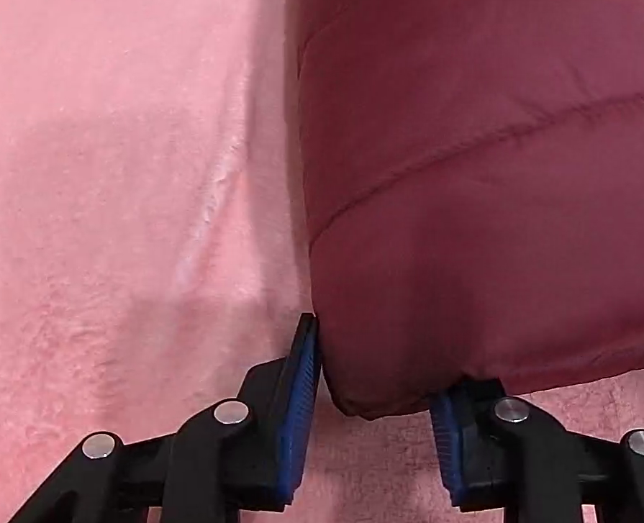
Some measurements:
Operator: Who is nearer to the camera, point column 273, row 280 or point column 474, row 17?
Robot: Point column 474, row 17, by the look of it.
Operator: What depth does the camera see point column 251, row 484 at?
Robot: Point column 251, row 484 sits about 6.7 centimeters away.
Operator: How far off is point column 292, row 108 from whoever took this picture?
Robot: I'd say 18.2 centimeters.
Operator: Is point column 547, row 246 further back in the scene than point column 143, row 376? Write 1 for yes and 0 for no.
Robot: 0
Operator: how far between point column 251, row 484 and point column 143, row 376
Robot: I get 8.1 centimeters.
Operator: What is the distance between the camera and point column 96, row 384?
Robot: 13.2 centimeters.
